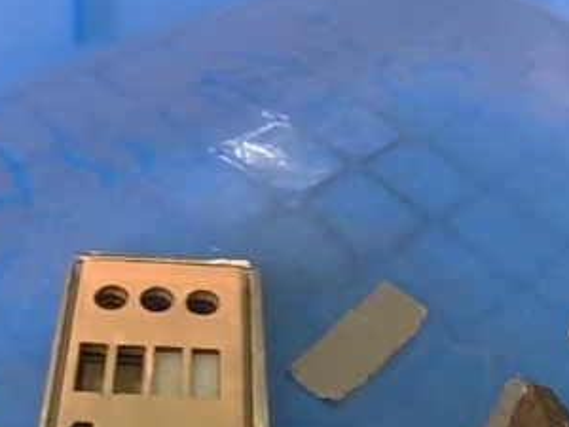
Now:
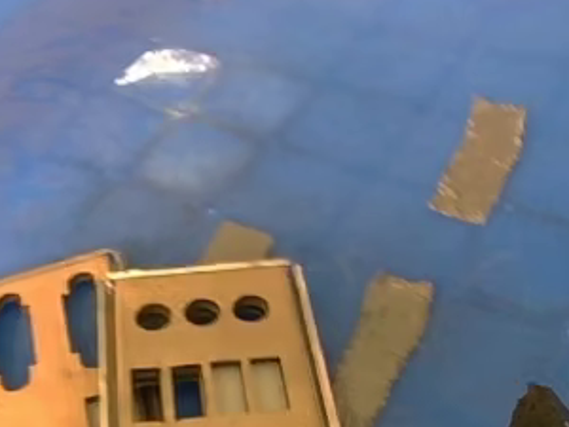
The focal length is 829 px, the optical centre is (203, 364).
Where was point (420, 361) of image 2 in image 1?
out of view
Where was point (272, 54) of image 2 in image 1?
[446, 142]
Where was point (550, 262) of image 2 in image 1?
out of view
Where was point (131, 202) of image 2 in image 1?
[299, 230]
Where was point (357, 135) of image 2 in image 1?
[513, 245]
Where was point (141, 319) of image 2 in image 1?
moved
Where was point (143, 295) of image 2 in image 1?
moved
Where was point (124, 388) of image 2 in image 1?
moved
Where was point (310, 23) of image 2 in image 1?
[484, 127]
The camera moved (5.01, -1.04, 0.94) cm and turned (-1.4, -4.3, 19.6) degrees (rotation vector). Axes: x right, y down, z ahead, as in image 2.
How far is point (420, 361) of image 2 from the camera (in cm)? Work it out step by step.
Same point in image 1: out of view, so can't triangulate
Estimated depth: about 18.0 cm
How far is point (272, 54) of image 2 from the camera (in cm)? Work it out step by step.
Same point in image 1: (446, 142)
Lens distortion: small
With the camera's turn undone = (446, 142) rotated by (1.4, 4.3, -19.6) degrees = (420, 34)
Parallax in x = 420 - 272 = 148 px
Pixels from centre = 420 - 203 = 217 px
Depth = (focal length * move right - pixels from centre * move ahead) / parallax = (829 * 5.01 - 217 * 0.94) / 148 = (4153.29 - 203.98) / 148 = 3949.31 / 148 = 26.7 cm
